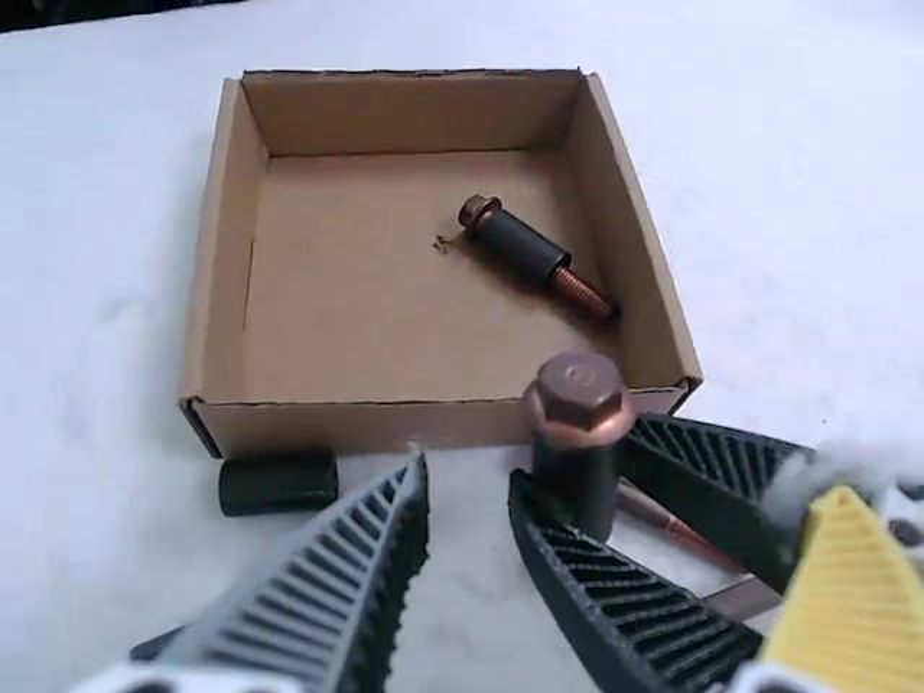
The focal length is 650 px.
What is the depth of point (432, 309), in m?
0.250
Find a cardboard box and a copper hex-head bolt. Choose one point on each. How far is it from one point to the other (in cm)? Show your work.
Cardboard box: pixel (348, 338), depth: about 24.2 cm
Copper hex-head bolt: pixel (534, 259), depth: about 25.1 cm
Gap in the image plane: about 7.7 cm
Depth gap = 25.1 - 24.2 = 0.9 cm
Straight-line distance = sqrt(gap in the image plane^2 + depth gap^2) = sqrt(7.7^2 + 0.9^2) = 7.8 cm
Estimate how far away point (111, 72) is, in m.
0.324
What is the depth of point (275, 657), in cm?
8.0
